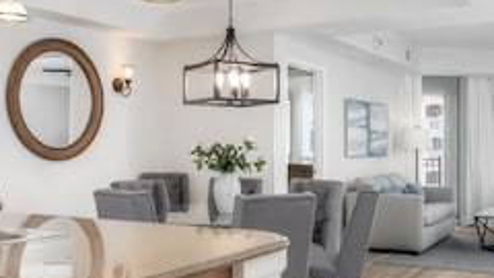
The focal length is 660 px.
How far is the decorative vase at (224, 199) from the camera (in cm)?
465.6
